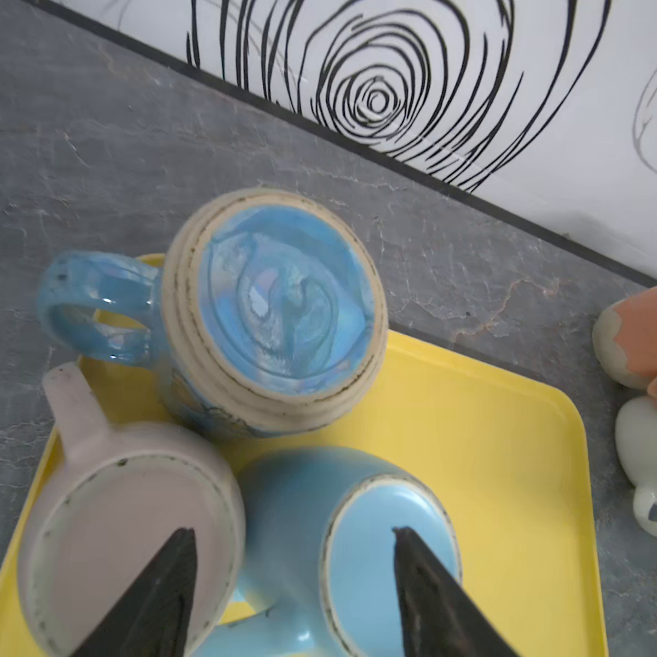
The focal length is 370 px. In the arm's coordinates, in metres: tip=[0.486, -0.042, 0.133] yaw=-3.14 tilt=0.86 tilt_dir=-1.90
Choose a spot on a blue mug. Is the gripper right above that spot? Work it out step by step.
Blue mug: pixel (330, 500)
Where the gripper would land: (211, 507)
Error right in the image ≈ 0.023 m
Error up in the image ≈ 0.009 m
Image right, in the arm's axes = (cos(yaw), sin(yaw)) = (cos(-3.14), sin(-3.14)) = (-1.000, -0.002)
Image up, in the arm's axes = (-sin(yaw), cos(yaw)) = (0.002, -1.000)
Move = error right · image right + error up · image up = 0.023 · (-1.000, -0.002) + 0.009 · (0.002, -1.000) = (-0.023, -0.009) m
New position = tip + move = (0.486, -0.042) + (-0.023, -0.009) = (0.463, -0.051) m
Length of the move = √((-0.023)² + (-0.009)²) = 0.025 m
Lined up (within 0.02 m)? 0.025 ≥ 0.02, so no
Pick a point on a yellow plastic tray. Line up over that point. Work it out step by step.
Yellow plastic tray: pixel (483, 432)
Where the gripper would land: (211, 507)
Error right in the image ≈ 0.206 m
Error up in the image ≈ 0.044 m
Image right, in the arm's axes = (cos(yaw), sin(yaw)) = (cos(-3.14), sin(-3.14)) = (-1.000, -0.002)
Image up, in the arm's axes = (-sin(yaw), cos(yaw)) = (0.002, -1.000)
Move = error right · image right + error up · image up = 0.206 · (-1.000, -0.002) + 0.044 · (0.002, -1.000) = (-0.206, -0.044) m
New position = tip + move = (0.486, -0.042) + (-0.206, -0.044) = (0.280, -0.086) m
Length of the move = √((-0.206)² + (-0.044)²) = 0.211 m
Lined up before moving (within 0.02 m)? 0.211 ≥ 0.02, so no
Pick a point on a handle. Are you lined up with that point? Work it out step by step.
Handle: pixel (89, 281)
Where the gripper would land: (211, 507)
Error right in the image ≈ -0.061 m
Error up in the image ≈ 0.073 m
Image right, in the arm's axes = (cos(yaw), sin(yaw)) = (cos(-3.14), sin(-3.14)) = (-1.000, -0.002)
Image up, in the arm's axes = (-sin(yaw), cos(yaw)) = (0.002, -1.000)
Move = error right · image right + error up · image up = -0.061 · (-1.000, -0.002) + 0.073 · (0.002, -1.000) = (0.061, -0.073) m
New position = tip + move = (0.486, -0.042) + (0.061, -0.073) = (0.547, -0.115) m
Length of the move = √(0.061² + (-0.073)²) = 0.095 m
Lined up (within 0.02 m)? 0.095 ≥ 0.02, so no
